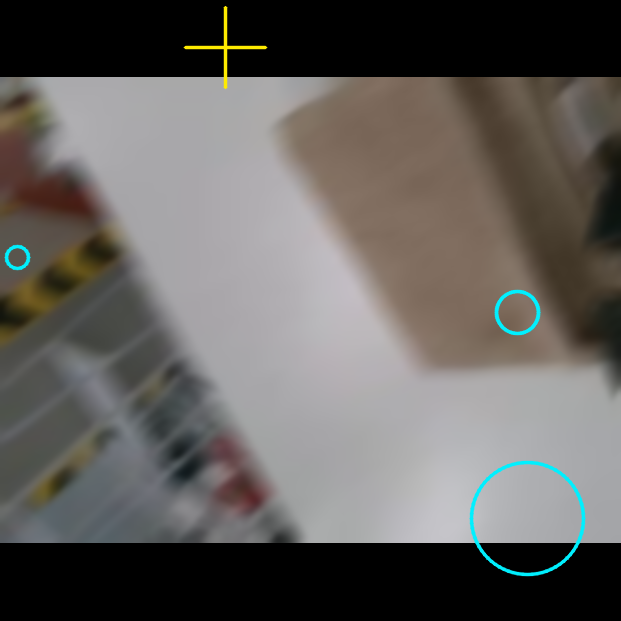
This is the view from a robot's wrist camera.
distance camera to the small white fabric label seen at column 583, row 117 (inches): 9
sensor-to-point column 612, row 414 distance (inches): 15
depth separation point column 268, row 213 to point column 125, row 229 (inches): 6
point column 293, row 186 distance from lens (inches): 16
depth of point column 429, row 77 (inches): 10
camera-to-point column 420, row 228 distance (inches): 12
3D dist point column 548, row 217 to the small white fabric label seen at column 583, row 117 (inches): 2
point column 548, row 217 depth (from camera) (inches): 11
